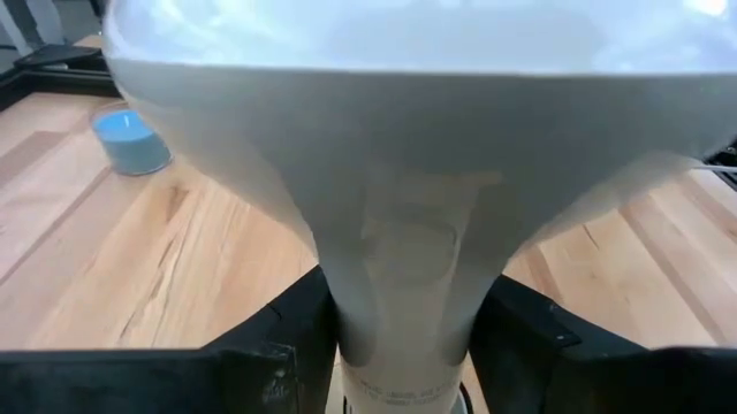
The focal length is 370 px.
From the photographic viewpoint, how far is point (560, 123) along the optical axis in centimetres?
4.4

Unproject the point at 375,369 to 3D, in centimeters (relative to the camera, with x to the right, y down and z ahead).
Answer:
(0.1, 3.6, 8.4)

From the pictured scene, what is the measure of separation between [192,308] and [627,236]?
0.325 meters

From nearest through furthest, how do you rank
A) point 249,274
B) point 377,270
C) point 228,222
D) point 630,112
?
point 630,112 → point 377,270 → point 249,274 → point 228,222

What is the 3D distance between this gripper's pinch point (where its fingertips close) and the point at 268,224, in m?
0.190

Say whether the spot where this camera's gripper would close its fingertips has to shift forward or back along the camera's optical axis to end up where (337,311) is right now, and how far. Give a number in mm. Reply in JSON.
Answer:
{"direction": "back", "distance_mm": 27}

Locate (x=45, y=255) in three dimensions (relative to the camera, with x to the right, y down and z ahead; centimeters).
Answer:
(-21.4, 2.9, 24.2)

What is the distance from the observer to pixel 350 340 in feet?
0.277

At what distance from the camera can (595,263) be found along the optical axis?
275 mm

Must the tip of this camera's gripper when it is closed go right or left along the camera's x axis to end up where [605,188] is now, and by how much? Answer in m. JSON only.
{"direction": "right", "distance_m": 0.022}

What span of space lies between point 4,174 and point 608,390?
41.6cm

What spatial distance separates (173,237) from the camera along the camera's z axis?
0.263 m

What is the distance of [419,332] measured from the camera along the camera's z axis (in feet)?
0.250

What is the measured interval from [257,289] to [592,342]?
208mm

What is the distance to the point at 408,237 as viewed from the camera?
5.8 cm

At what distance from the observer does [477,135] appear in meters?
0.044

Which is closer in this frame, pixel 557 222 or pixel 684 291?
pixel 557 222

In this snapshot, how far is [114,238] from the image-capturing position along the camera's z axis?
10.15 inches

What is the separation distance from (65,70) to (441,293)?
50.3cm

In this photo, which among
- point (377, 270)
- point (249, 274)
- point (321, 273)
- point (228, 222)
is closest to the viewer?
point (377, 270)

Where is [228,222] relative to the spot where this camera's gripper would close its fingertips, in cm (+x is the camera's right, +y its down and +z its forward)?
(-11.7, -1.1, 16.8)

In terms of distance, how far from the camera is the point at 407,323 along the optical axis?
0.075 metres

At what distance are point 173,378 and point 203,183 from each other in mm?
301

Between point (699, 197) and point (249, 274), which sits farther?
point (699, 197)

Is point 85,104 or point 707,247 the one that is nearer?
point 707,247

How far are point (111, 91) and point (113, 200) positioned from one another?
0.185 meters

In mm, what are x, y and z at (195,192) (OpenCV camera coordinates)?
(-142, -15, 299)
